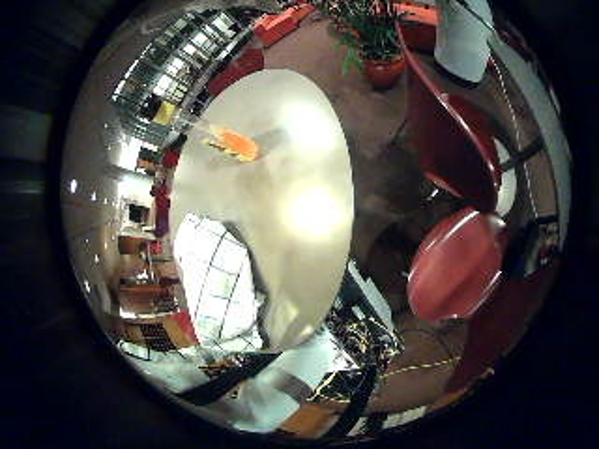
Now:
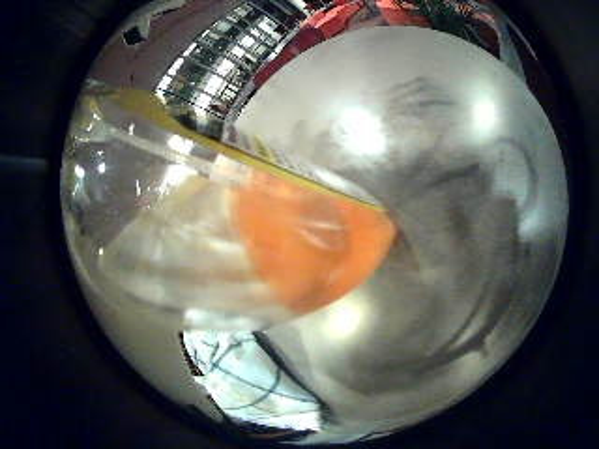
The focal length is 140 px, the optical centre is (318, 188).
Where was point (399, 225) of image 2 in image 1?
[258, 148]
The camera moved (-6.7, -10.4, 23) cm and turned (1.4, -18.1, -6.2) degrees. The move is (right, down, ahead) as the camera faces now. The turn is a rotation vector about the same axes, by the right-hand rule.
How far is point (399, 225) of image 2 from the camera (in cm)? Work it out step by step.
Same point in image 1: (258, 148)
Lens distortion: too large to triangulate
Depth ≈ 6.8 cm
